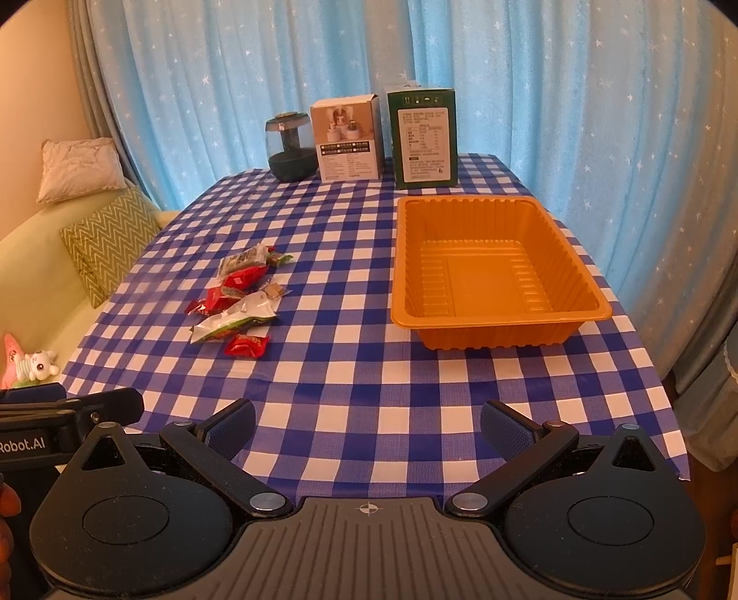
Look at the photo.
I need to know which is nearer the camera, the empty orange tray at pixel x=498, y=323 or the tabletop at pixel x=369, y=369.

the empty orange tray

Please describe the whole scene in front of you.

I see a table with a blue and white checked cloth, with a small pile of snack packets on the left and an empty orange tray on the right. Two boxes and a dark container with a clear upper part stand at the far end, in front of blue curtains. A pale sofa with cushions is on the left, and my gripper is at the bottom of the view.

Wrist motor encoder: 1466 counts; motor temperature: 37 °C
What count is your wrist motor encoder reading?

My wrist motor encoder reads 1466 counts.

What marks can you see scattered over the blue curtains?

The blue curtains are dotted with small pale stars.

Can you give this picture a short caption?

A robot gripper faces a covered table with snack packets, an orange tray and a few items at the back.

